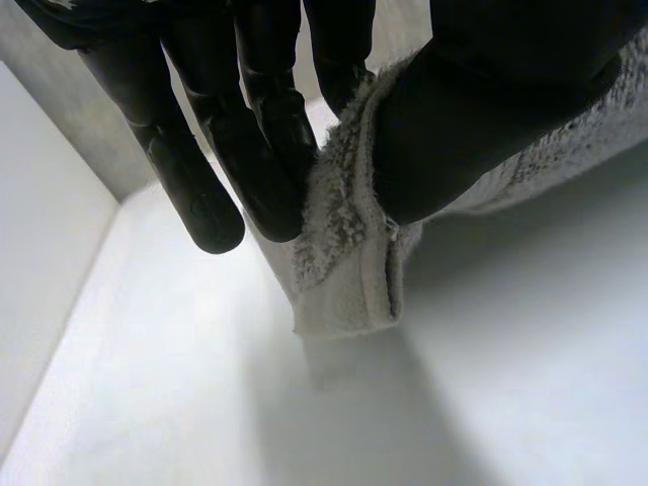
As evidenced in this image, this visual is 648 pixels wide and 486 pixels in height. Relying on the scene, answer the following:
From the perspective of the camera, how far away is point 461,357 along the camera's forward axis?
8.87 inches

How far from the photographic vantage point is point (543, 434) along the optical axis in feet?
0.600

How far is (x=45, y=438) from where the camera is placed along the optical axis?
0.990 ft

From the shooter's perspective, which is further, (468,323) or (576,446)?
(468,323)

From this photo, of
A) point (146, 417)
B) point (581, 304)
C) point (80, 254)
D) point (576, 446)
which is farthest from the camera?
point (80, 254)

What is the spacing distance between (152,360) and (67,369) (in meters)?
0.106

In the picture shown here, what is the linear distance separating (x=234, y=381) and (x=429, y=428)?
135 millimetres

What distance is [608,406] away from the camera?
18.1cm

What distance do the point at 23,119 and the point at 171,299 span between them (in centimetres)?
39.5

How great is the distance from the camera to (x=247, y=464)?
224mm

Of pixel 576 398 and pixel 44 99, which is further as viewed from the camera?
pixel 44 99

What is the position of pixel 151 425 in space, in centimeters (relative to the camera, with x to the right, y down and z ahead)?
(-11.9, 12.3, 27.0)

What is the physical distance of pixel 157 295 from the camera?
39.8cm

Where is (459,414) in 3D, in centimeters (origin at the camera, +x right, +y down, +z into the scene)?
(6.9, 8.7, 20.3)

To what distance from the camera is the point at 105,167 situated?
2.235ft

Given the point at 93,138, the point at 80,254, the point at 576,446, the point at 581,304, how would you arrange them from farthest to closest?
the point at 93,138, the point at 80,254, the point at 581,304, the point at 576,446

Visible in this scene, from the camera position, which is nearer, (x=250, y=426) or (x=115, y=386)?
(x=250, y=426)

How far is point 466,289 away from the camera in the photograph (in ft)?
0.847

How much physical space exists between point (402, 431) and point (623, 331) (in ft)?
0.411

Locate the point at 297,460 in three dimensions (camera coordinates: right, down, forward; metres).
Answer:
(-0.015, 0.117, 0.215)

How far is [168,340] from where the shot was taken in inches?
13.13

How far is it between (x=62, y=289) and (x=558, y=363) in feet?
1.612

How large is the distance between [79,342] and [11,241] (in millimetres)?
139
